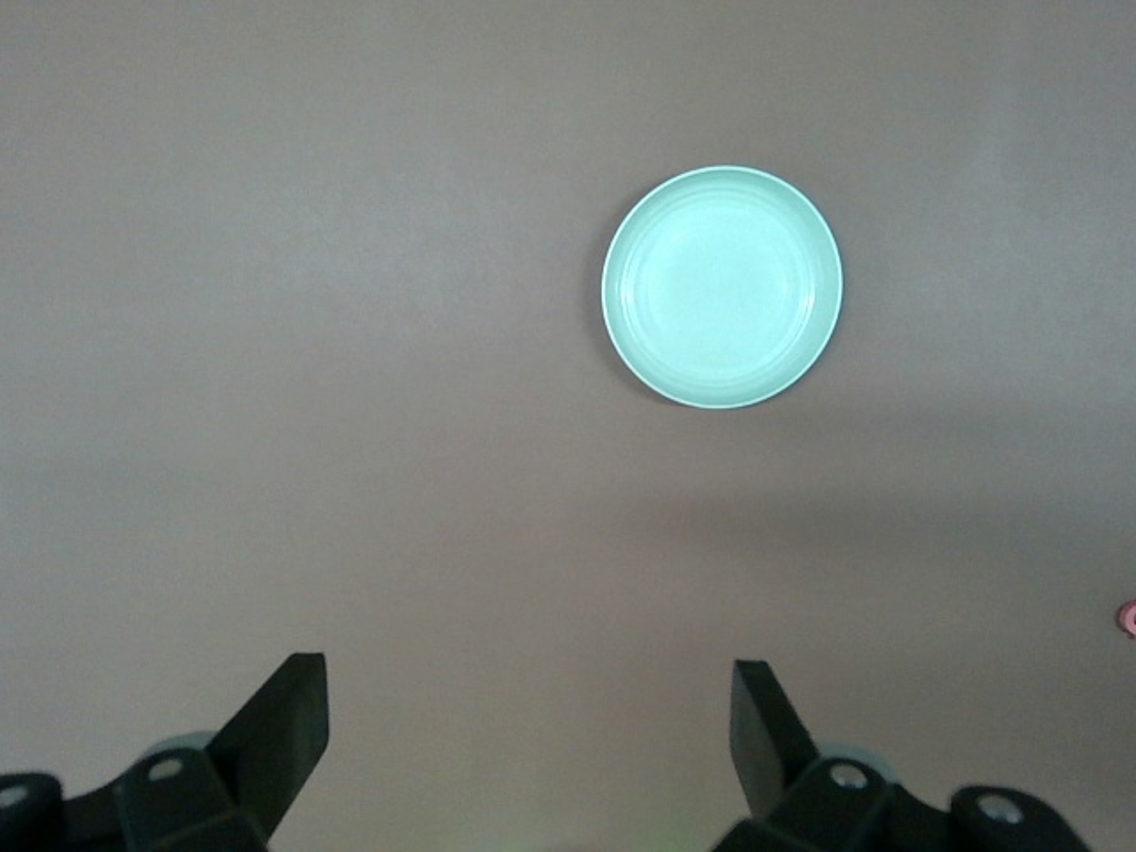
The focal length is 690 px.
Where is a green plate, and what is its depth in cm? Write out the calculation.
Position in the image: (725, 288)
Endpoints: (634, 375), (809, 200)
Span in pixels = sqrt((809 - 634)^2 + (375 - 200)^2) = 247 px
Actual span: about 20.2 cm
Distance = focal length * actual span / span in pixels = 690 * 20.2 / 247 = 56.4 cm
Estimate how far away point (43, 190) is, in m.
0.616
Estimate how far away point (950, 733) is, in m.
0.655
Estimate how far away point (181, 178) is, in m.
0.608
